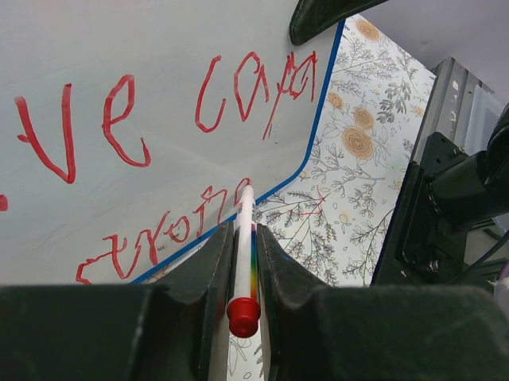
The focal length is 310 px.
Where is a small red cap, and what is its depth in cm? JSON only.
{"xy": [242, 311], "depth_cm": 9.1}
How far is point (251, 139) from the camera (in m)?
0.186
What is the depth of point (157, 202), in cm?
16.0
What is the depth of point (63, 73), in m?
0.097
